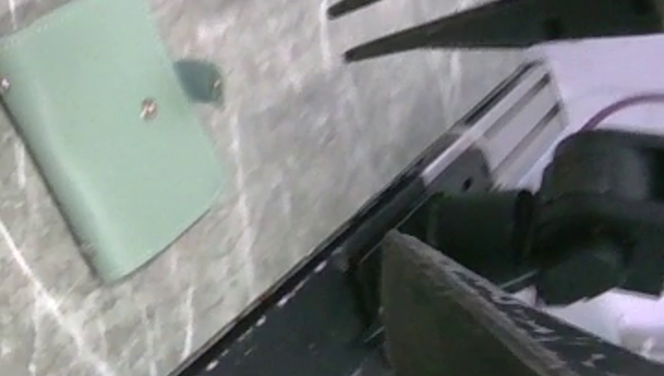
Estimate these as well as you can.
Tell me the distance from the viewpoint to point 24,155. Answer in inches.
11.7 inches
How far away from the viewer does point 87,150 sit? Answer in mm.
299 millimetres
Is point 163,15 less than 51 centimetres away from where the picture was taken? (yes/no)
yes
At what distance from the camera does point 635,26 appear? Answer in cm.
25.6 centimetres
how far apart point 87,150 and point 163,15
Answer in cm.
9.9 centimetres
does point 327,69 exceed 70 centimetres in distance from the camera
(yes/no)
no
